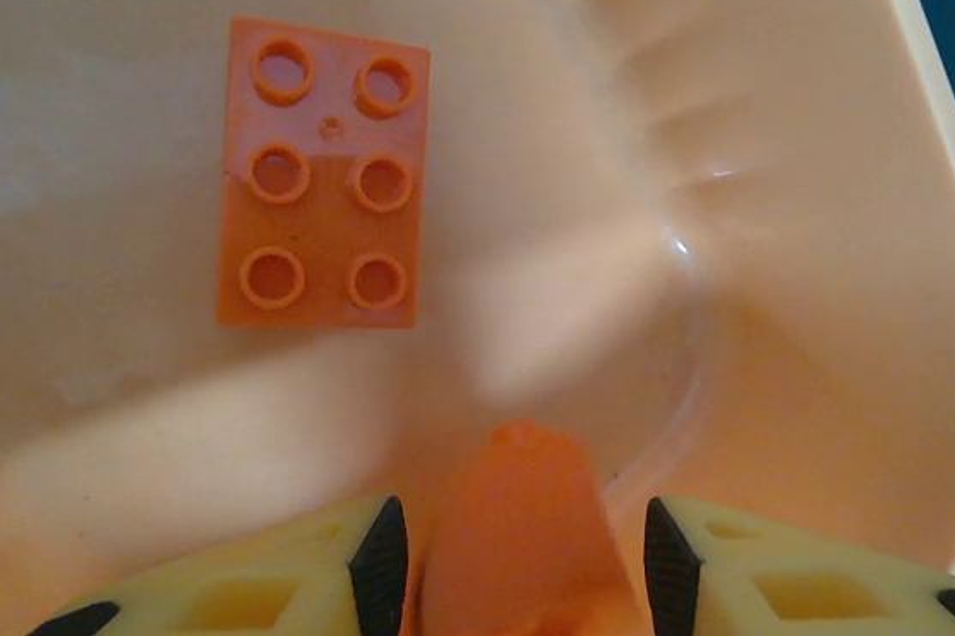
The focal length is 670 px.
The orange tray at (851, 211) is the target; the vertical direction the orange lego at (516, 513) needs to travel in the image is up.
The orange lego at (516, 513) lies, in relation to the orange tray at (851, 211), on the left side of it in the image.
